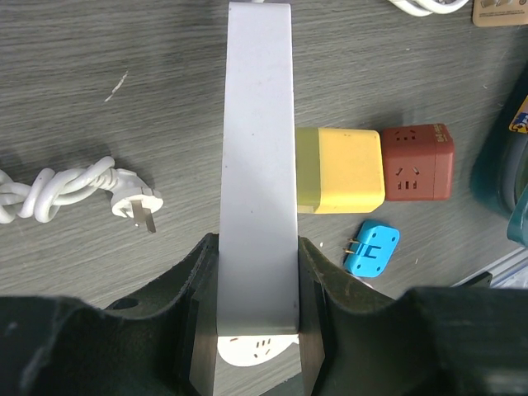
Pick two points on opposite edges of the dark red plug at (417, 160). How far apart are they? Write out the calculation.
True size ≈ 6.8 cm
Opposite edges: (417, 125), (417, 200)
Apparent size = 200 − 125 = 75 px
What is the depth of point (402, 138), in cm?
28.8
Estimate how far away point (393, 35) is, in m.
0.285
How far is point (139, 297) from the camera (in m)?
0.076
